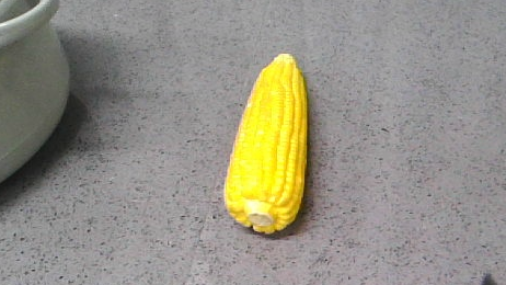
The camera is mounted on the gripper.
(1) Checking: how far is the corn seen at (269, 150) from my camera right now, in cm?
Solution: Approximately 35 cm.
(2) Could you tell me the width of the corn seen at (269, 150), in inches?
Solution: About 2 in.
